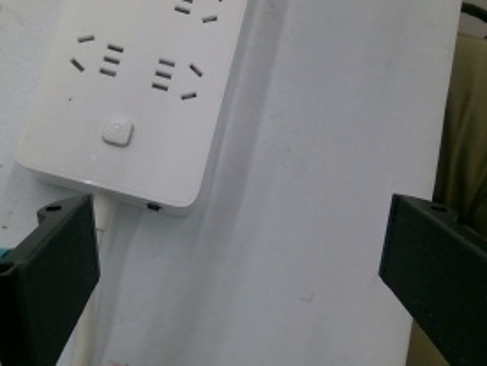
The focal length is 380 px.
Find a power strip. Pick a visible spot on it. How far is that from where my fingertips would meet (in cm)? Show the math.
Where the fingertips would meet: pixel (241, 233), depth ≈ 11.2 cm
Power strip: pixel (124, 119), depth ≈ 17.5 cm
Forward = object depth - fingertip depth = 17.5 - 11.2 = 6.3 cm
Right of the fingertips ≈ -4.7 cm
Down from the fingertips ≈ -4.9 cm
Total distance = √(forward² + right² + down²) = √(6.3² + (-4.7)² + (-4.9)²) = 9.3 cm
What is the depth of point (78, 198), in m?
0.099
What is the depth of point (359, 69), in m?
0.225
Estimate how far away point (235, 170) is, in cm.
20.7
